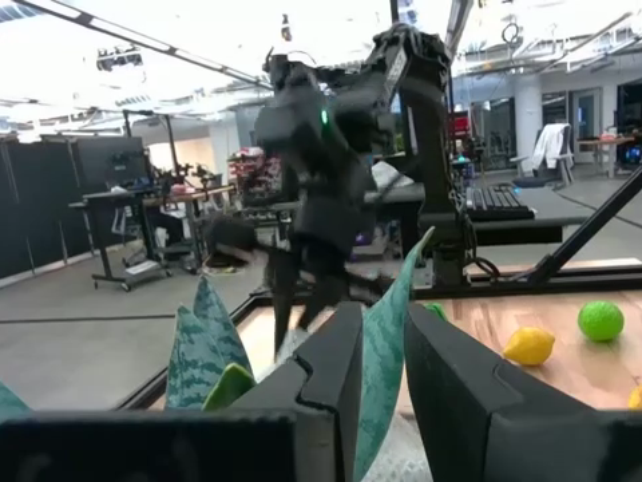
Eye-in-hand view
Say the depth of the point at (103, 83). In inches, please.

186.5

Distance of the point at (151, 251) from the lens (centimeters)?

398.9

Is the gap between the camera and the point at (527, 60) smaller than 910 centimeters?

yes

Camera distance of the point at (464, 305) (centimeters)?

63.4

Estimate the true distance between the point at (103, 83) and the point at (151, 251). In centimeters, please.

208.2

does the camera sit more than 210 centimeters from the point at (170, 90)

yes

